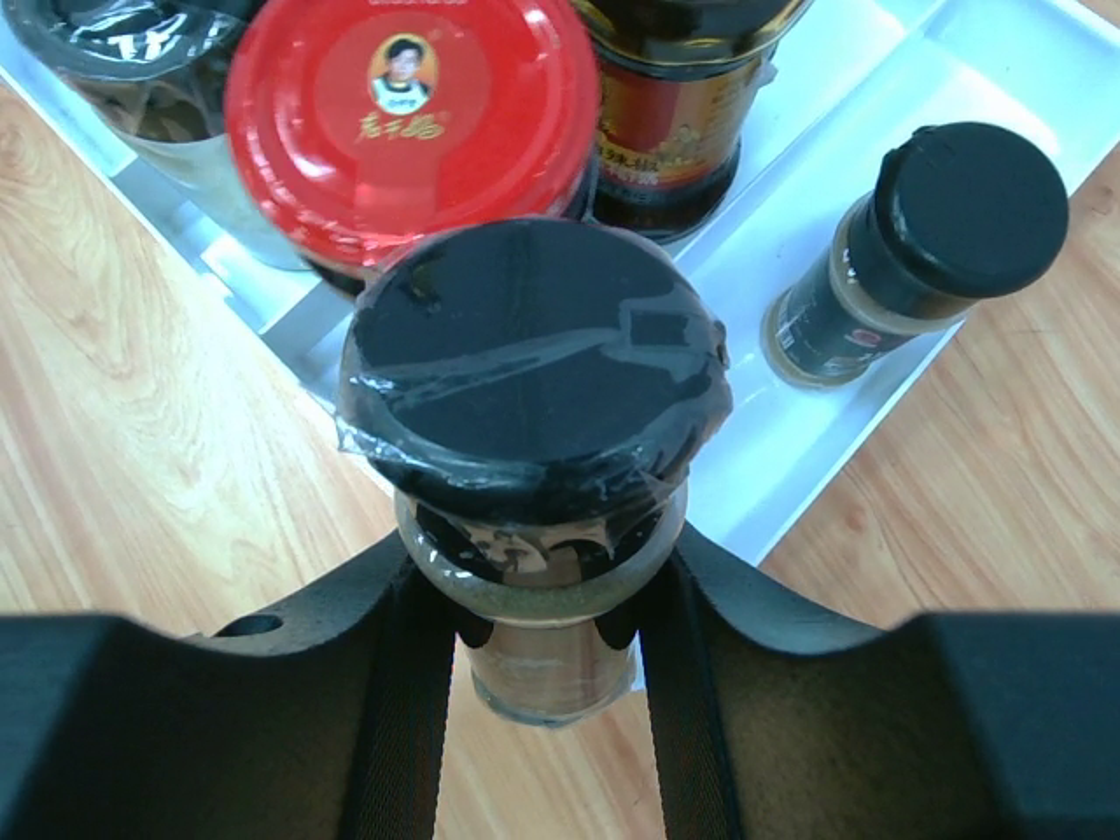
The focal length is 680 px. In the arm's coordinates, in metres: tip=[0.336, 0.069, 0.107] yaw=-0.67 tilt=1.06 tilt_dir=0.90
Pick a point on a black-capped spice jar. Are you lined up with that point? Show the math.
Black-capped spice jar: pixel (534, 375)
Where the gripper would land if lowered vertically: (547, 509)
Error right in the image ≈ 0.000 m
Error up in the image ≈ 0.009 m
Image right, in the arm's axes = (cos(yaw), sin(yaw)) = (cos(-0.67), sin(-0.67)) = (0.784, -0.621)
Image up, in the arm's axes = (-sin(yaw), cos(yaw)) = (0.621, 0.784)
Move = error right * image right + error up * image up = 0.000 * (0.784, -0.621) + 0.009 * (0.621, 0.784) = (0.006, 0.007) m
Goal = tip + move = (0.336, 0.069) + (0.006, 0.007) = (0.342, 0.076) m
Distance to move = sqrt(0.006^2 + 0.007^2) = 0.009 m
Lined up (within 0.02 m)? 0.009 < 0.02, so yes
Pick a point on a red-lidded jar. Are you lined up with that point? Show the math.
Red-lidded jar: pixel (429, 123)
Where the gripper would land if lowered vertically: (547, 509)
Error right in the image ≈ -0.020 m
Error up in the image ≈ 0.062 m
Image right, in the arm's axes = (cos(yaw), sin(yaw)) = (cos(-0.67), sin(-0.67)) = (0.784, -0.621)
Image up, in the arm's axes = (-sin(yaw), cos(yaw)) = (0.621, 0.784)
Move = error right * image right + error up * image up = -0.020 * (0.784, -0.621) + 0.062 * (0.621, 0.784) = (0.023, 0.061) m
Goal = tip + move = (0.336, 0.069) + (0.023, 0.061) = (0.359, 0.130) m
Distance to move = sqrt(0.023^2 + 0.061^2) = 0.065 m
Lined up (within 0.02 m)? 0.065 >= 0.02, so no
